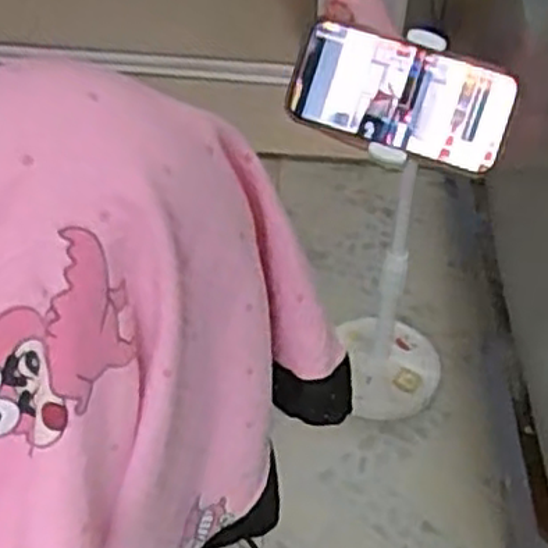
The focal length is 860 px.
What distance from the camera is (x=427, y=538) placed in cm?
71.0

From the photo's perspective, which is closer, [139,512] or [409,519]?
[139,512]

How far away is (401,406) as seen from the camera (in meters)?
0.801

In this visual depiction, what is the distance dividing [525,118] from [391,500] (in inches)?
19.58

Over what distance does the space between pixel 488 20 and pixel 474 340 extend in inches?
21.32

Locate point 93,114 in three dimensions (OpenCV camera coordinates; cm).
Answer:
(-5.6, -5.0, 28.6)

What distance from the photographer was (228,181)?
321mm

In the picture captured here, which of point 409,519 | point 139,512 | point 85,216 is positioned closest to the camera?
point 85,216

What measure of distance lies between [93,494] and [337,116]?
0.352 m

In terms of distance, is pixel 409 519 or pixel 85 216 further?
pixel 409 519

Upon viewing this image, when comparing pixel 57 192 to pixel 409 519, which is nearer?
pixel 57 192

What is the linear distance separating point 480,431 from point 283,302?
480 mm

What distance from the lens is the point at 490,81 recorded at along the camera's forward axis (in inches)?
21.95

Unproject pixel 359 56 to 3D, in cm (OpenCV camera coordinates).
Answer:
(5.7, -14.2, 57.6)

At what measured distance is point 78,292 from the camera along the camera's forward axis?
273mm

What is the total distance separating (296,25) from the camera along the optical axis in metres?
2.039

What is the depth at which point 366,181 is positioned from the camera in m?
1.057

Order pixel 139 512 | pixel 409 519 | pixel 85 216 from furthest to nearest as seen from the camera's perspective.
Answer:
pixel 409 519, pixel 139 512, pixel 85 216

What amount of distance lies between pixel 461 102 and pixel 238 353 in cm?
29.6

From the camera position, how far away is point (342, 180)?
1.075 m

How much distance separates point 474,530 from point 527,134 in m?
0.503

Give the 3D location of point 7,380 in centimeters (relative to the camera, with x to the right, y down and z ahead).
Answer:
(-8.6, 3.5, 28.7)

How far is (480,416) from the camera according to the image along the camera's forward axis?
79.9cm
